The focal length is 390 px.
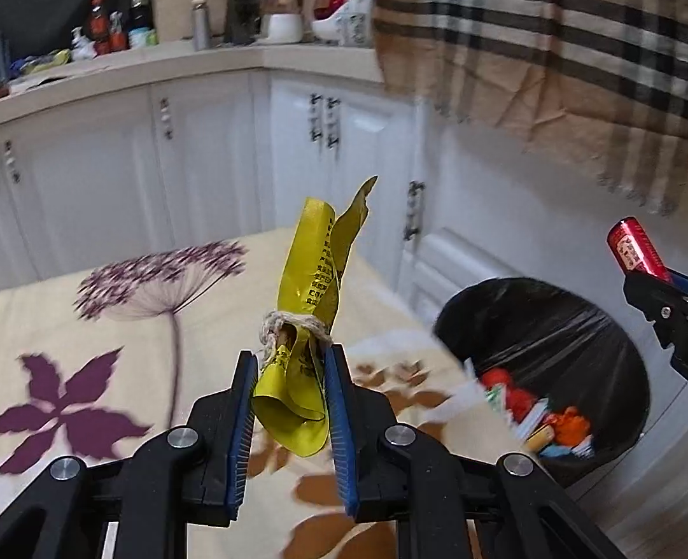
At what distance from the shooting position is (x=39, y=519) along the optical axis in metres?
0.047

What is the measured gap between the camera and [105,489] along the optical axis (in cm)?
6.2

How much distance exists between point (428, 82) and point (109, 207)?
887mm

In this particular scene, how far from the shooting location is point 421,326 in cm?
29.4

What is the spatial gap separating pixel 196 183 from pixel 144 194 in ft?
0.525

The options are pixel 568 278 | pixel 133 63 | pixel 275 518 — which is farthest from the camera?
pixel 133 63

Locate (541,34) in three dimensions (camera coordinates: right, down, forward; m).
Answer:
(0.238, -0.271, 0.340)

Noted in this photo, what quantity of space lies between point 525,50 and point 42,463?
0.594 m

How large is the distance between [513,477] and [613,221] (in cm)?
47.6

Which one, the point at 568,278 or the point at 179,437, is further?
the point at 568,278

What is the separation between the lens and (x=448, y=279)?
27.91 inches

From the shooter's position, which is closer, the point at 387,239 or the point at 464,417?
the point at 464,417

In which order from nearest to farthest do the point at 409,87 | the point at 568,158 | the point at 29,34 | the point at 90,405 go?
the point at 90,405 → the point at 568,158 → the point at 409,87 → the point at 29,34

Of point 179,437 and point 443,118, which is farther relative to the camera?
point 443,118

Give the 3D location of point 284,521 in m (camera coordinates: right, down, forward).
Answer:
(-0.026, 0.124, 0.170)

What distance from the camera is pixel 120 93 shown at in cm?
79.3

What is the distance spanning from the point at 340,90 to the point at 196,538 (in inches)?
32.54

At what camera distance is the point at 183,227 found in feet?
3.656

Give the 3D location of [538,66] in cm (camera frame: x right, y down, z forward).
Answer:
(23.5, -24.0, 36.4)

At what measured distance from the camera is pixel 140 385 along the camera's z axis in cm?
23.3

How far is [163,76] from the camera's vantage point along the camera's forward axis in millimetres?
822

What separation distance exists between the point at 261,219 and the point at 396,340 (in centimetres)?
106.7

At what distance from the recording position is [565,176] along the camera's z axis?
0.451 metres
